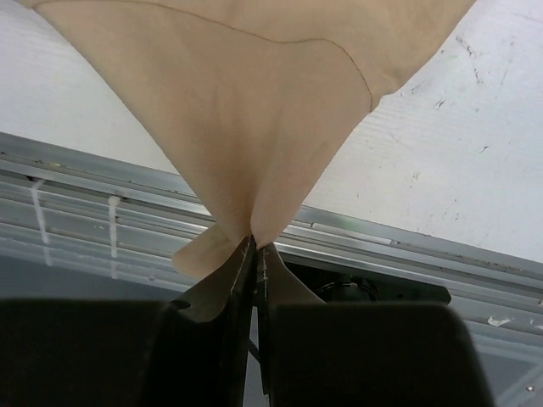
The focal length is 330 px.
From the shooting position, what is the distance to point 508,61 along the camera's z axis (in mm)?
208

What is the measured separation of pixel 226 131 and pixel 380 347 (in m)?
0.210

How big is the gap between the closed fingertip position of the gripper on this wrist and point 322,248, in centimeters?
16.2

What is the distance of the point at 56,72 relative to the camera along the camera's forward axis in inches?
8.92

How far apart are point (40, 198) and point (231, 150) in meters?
0.188

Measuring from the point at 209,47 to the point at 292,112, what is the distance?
0.066 m

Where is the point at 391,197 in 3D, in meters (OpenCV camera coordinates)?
(0.097, -0.009, 0.268)

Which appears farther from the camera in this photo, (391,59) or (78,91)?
(78,91)

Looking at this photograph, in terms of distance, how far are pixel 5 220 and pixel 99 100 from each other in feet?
0.547

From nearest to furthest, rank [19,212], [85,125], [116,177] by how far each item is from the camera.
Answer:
[85,125]
[116,177]
[19,212]

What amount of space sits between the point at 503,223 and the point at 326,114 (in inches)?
7.25

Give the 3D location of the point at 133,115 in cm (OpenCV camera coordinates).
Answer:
(-9.4, -6.3, 22.6)

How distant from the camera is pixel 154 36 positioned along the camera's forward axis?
203 millimetres

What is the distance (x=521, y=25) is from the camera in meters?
0.197

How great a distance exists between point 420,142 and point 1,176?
340 mm

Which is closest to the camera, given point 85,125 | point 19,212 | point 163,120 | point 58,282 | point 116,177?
point 163,120

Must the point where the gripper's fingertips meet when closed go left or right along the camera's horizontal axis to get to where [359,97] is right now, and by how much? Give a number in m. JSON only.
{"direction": "right", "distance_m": 0.063}

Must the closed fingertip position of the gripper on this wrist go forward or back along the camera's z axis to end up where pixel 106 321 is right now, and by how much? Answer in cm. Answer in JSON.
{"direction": "back", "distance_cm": 11.6}

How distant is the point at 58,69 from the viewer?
22.5 centimetres

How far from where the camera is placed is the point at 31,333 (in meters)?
0.032

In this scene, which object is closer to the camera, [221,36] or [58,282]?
[221,36]

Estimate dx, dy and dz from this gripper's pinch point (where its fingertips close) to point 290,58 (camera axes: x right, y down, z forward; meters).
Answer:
(0.018, -0.110, 0.057)

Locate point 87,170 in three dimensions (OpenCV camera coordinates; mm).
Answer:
(-150, -32, 270)

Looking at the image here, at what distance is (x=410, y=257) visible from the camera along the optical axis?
302mm

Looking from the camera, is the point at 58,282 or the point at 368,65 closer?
the point at 368,65

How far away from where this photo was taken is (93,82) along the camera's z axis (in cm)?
22.9

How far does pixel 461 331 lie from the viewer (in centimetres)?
3.5
